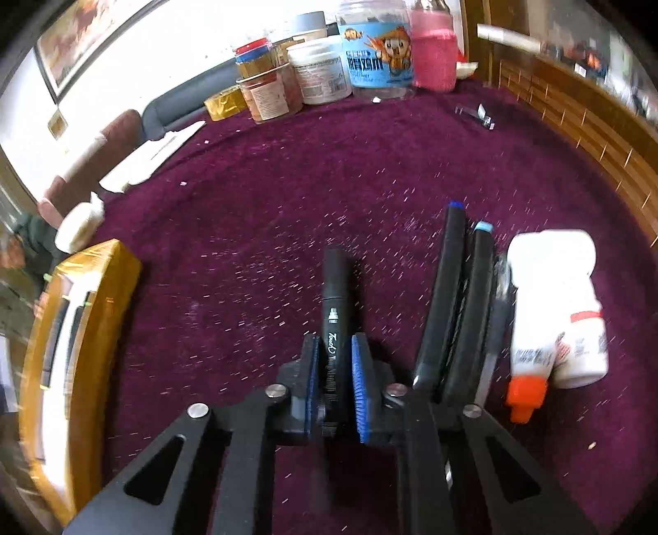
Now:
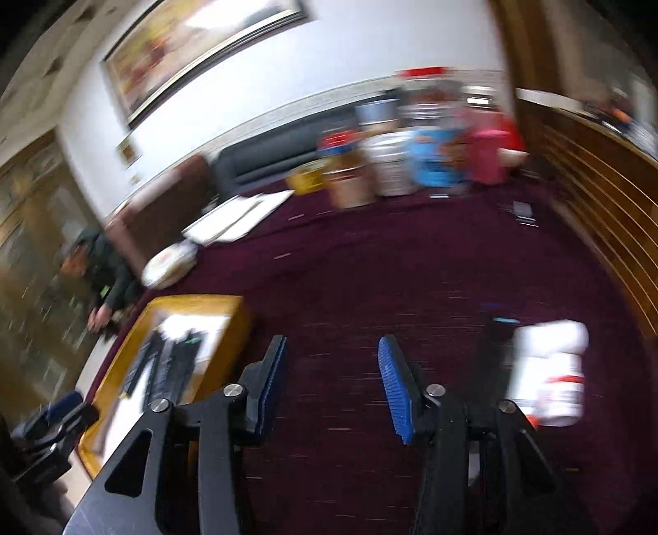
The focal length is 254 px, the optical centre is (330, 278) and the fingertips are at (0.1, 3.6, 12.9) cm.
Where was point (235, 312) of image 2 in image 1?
[110, 262]
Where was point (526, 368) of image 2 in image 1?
[522, 301]
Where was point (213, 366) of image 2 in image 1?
[90, 330]
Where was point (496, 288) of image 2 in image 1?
[457, 191]
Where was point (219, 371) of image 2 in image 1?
[102, 338]
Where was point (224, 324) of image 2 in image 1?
[101, 277]
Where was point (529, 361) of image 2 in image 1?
[525, 291]
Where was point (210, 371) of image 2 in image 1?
[87, 337]
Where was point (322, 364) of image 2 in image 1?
[213, 308]
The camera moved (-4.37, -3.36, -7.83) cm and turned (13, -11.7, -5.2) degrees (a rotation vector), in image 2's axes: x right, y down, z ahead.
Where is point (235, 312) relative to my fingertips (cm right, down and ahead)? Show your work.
Match in image 1: (110, 262)
Lens distortion: too large to triangulate
Depth ≈ 28.9 cm
Right of the camera ≈ -11.6 cm
Down from the camera ≈ 4.1 cm
Offset = (right, down, depth) − fingertips = (-11.6, 4.1, 28.9) − (0.1, 3.6, 12.9) = (-11.7, 0.5, 16.0) cm
Between the fingers? no
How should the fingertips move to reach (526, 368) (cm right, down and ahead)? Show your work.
Match in image 1: (522, 301)
Lens distortion: too large to triangulate
Depth ≈ 16.7 cm
Right of the camera ≈ 17.7 cm
Down from the camera ≈ 8.1 cm
Offset = (right, down, depth) − fingertips = (17.7, 8.1, 16.7) − (0.1, 3.6, 12.9) = (17.6, 4.5, 3.8) cm
Between the fingers? no
